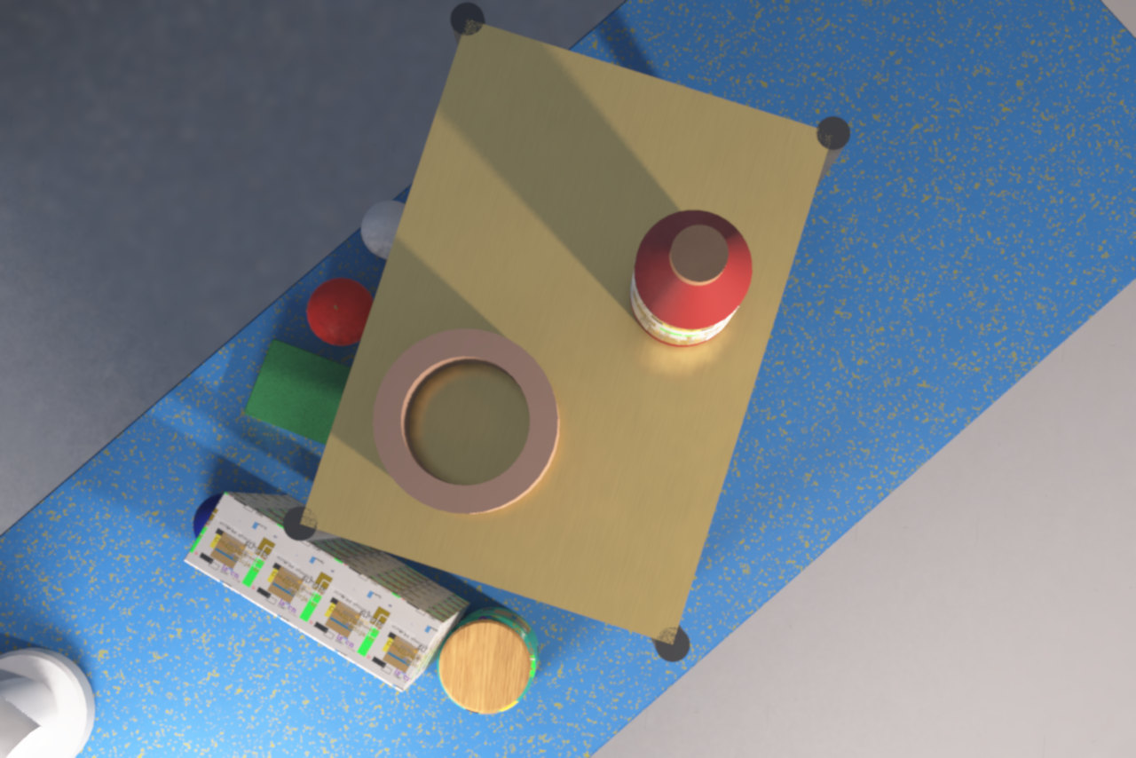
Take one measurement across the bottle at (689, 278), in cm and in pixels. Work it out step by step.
Actual size ≈ 6.3 cm
Endpoints: (633, 269), (748, 288)
Size in pixels = √((748 - 633)² + (288 - 269)²) = 117 px
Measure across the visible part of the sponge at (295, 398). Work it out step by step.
Actual size ≈ 7.3 cm
Endpoints: (284, 429), (313, 353)
Size in pixels = √((313 - 284)² + (429 - 353)²) = 81 px
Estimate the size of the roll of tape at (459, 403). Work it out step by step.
Actual size ≈ 10.9 cm
Endpoints: (436, 333), (494, 509)
Size in pixels = √((494 - 436)² + (509 - 333)²) = 185 px
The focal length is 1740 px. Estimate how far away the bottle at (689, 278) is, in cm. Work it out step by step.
Depth = focal length × actual size / size in pixels = 1740 × 6.3 / 117 = 93.7 cm
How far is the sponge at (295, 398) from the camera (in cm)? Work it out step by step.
Depth = focal length × actual size / size in pixels = 1740 × 7.3 / 81 = 156.8 cm
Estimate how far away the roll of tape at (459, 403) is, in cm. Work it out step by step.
Depth = focal length × actual size / size in pixels = 1740 × 10.9 / 185 = 102.5 cm
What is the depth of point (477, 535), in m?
1.067
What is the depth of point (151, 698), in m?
1.587
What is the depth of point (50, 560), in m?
1.597
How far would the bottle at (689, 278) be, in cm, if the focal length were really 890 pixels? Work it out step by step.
Depth = focal length × actual size / size in pixels = 890 × 6.3 / 117 = 47.9 cm
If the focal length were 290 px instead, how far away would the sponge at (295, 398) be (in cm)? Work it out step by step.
Depth = focal length × actual size / size in pixels = 290 × 7.3 / 81 = 26.1 cm
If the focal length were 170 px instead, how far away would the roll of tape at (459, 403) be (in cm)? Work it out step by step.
Depth = focal length × actual size / size in pixels = 170 × 10.9 / 185 = 10.0 cm
